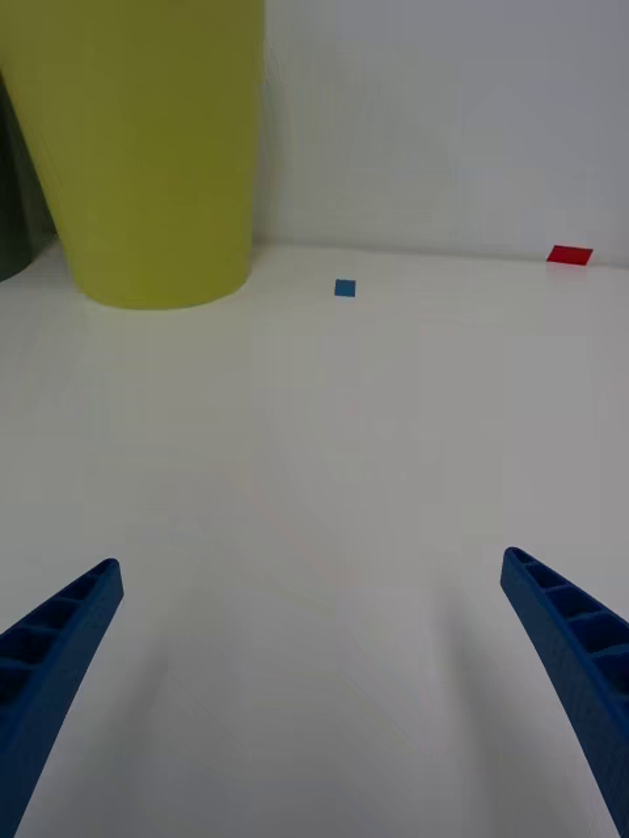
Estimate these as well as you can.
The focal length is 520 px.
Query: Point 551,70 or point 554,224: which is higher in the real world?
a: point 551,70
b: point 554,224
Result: a
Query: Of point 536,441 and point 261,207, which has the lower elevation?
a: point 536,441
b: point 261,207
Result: a
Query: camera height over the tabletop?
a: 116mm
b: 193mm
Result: b
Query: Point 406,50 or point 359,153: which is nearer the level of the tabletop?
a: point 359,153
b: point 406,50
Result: a
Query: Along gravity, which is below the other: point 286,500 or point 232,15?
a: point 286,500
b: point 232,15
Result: a
